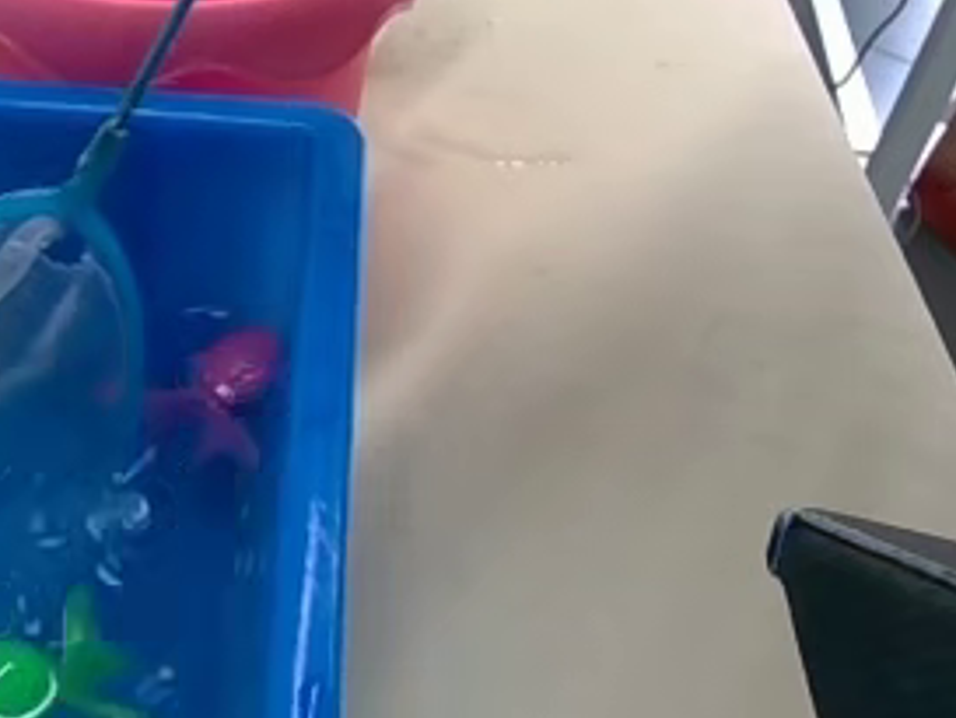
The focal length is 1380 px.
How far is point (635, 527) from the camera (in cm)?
28.5
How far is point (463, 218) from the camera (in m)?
0.36
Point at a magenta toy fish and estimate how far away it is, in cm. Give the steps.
Location: (232, 369)
Edge pixels: (197, 459), (223, 336)
Apparent span = √((223 - 197)² + (459 - 336)²) = 126 px
Actual span ≈ 2.4 cm
Depth = focal length × actual span / apparent span = 1380 × 2.4 / 126 = 26.3 cm
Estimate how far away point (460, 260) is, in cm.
34.8
